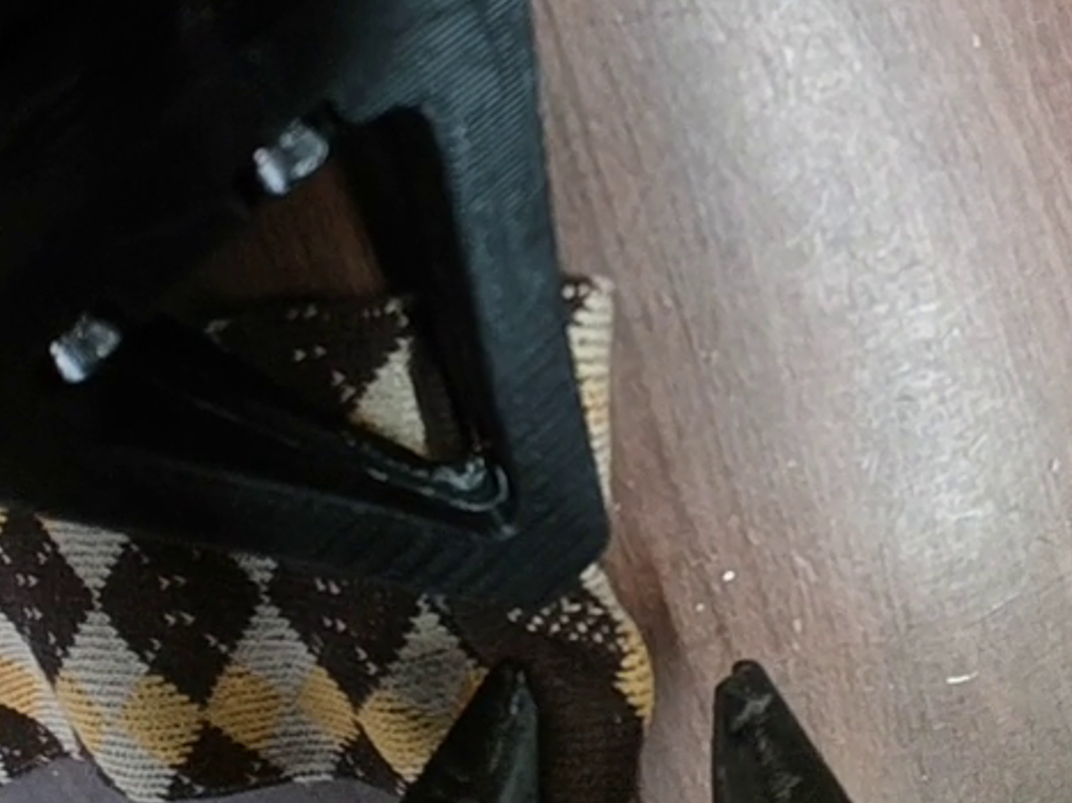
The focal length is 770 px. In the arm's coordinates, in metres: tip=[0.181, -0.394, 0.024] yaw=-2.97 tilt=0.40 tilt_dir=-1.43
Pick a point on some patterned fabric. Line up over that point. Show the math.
Patterned fabric: at (198, 673)
Where the gripper would land: (626, 666)
Gap right in the image ≈ -0.065 m
Gap up in the image ≈ -0.005 m
Image right, in the arm's axes = (cos(yaw), sin(yaw)) = (cos(-2.97), sin(-2.97)) = (-0.985, -0.171)
Image up, in the arm's axes = (-sin(yaw), cos(yaw)) = (0.171, -0.985)
Move = gap right * image right + gap up * image up = -0.065 * (-0.985, -0.171) + (-0.005) * (0.171, -0.985) = (0.063, 0.016) m
Goal = tip + move = (0.181, -0.394) + (0.063, 0.016) = (0.244, -0.378) m
Length of the move = sqrt(0.063^2 + 0.016^2) = 0.065 m
Lined up already (within 0.02 m)? 0.065 >= 0.02, so no
